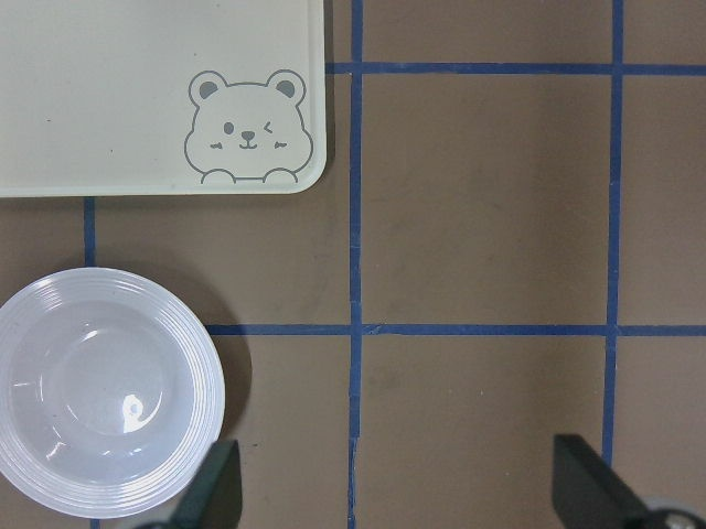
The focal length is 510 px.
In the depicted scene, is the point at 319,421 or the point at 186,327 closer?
the point at 186,327

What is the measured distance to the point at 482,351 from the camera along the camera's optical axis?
0.477m

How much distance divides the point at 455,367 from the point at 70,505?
1.209 ft

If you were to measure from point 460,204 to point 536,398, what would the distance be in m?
0.196

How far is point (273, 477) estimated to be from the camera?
48.3 centimetres

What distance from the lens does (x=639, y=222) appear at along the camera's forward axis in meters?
0.472

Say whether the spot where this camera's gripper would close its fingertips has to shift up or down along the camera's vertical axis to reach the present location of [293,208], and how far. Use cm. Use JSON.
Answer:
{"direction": "up", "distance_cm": 10.8}

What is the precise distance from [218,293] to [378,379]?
169mm

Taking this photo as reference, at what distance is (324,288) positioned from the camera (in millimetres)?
474

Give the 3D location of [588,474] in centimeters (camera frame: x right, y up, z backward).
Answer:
(5.6, -5.2, -12.4)

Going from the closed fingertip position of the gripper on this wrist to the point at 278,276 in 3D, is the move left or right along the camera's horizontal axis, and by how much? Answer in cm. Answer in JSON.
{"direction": "left", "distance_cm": 8.6}

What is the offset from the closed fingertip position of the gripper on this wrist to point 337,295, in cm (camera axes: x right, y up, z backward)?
(-3.2, 2.8, -31.4)

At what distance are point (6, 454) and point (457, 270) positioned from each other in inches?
17.18

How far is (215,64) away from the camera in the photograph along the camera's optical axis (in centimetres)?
46.0

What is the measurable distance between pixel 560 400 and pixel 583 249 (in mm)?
144

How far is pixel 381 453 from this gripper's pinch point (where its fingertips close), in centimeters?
34.4

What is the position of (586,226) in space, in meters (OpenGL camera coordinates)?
(0.210, 0.032, -0.472)

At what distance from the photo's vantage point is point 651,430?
1.581 feet

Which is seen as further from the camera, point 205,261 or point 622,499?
point 205,261

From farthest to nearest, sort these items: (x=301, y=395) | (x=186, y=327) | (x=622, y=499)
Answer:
1. (x=301, y=395)
2. (x=186, y=327)
3. (x=622, y=499)

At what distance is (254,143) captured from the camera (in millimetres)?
464

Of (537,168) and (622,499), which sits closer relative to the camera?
(622,499)

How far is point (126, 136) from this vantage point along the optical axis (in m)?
0.463

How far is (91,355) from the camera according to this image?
46.9 cm

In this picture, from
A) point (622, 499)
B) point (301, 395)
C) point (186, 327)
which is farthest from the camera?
point (301, 395)

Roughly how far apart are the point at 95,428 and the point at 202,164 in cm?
26.5

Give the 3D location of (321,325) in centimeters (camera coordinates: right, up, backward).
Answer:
(-3.5, -6.0, -47.5)
